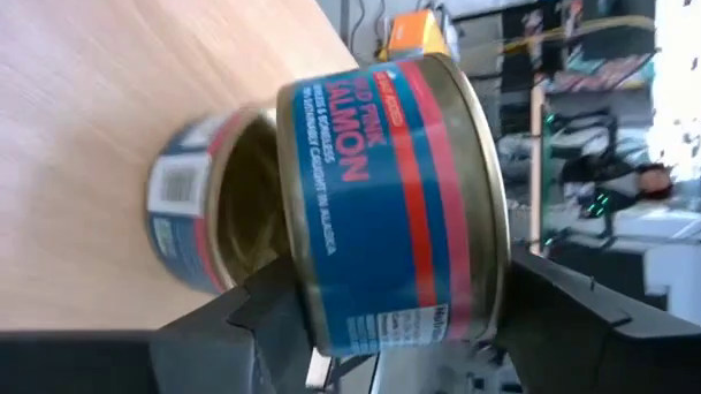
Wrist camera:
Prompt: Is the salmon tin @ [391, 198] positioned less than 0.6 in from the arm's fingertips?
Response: No.

